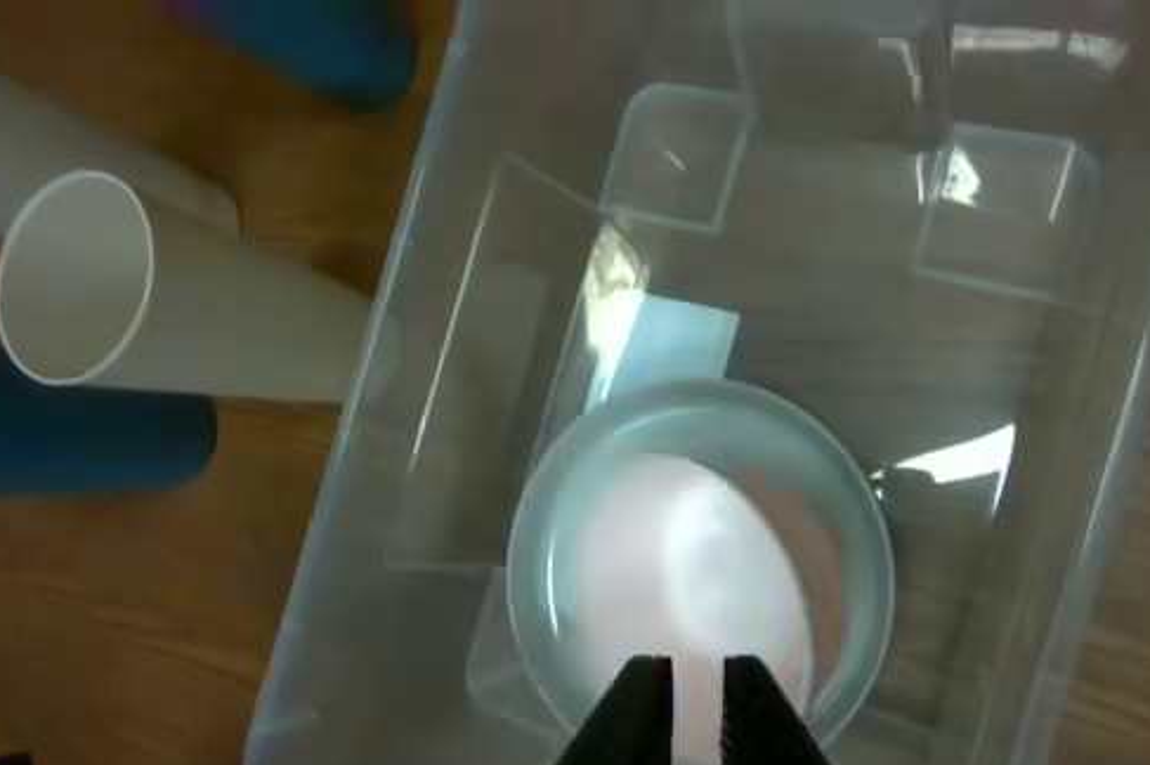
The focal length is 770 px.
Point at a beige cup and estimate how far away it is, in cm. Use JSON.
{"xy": [100, 310], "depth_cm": 35.7}
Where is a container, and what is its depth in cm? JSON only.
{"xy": [896, 178], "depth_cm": 38.3}
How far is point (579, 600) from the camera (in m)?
0.40
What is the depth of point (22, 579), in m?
0.54
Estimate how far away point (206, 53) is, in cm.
53.4
